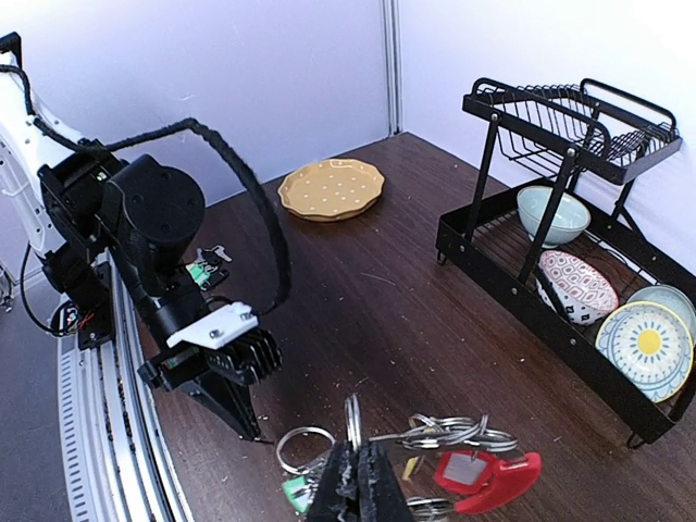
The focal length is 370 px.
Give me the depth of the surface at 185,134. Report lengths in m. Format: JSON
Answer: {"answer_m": 0.661}
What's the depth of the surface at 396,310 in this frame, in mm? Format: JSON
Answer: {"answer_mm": 480}
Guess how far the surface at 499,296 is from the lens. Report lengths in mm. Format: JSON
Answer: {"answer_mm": 438}
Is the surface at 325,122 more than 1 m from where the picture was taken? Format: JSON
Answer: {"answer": false}
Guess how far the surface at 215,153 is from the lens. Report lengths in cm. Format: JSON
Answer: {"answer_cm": 71.9}
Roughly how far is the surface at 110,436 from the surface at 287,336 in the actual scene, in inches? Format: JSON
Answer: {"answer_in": 10.8}
